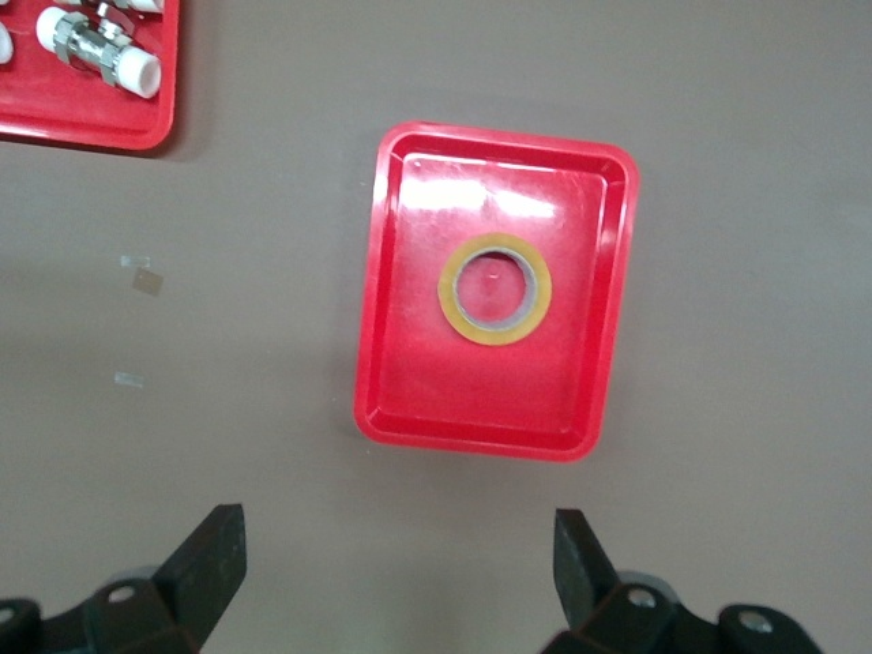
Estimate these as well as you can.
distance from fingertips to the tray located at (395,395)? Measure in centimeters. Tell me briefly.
Estimated at 42.0 centimeters.

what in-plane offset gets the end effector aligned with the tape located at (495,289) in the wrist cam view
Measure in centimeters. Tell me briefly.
The offset is 7.5 centimeters right and 5.5 centimeters up.

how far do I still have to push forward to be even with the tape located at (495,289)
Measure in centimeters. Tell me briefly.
About 41.3 centimeters.

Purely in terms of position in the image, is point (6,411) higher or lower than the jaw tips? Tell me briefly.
In the image, point (6,411) appears higher than the jaw tips.

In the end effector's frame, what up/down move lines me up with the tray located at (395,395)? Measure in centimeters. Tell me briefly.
Move 6.2 centimeters down.

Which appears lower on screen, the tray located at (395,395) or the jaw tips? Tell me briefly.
In the camera image, the jaw tips appear lower than the tray located at (395,395).

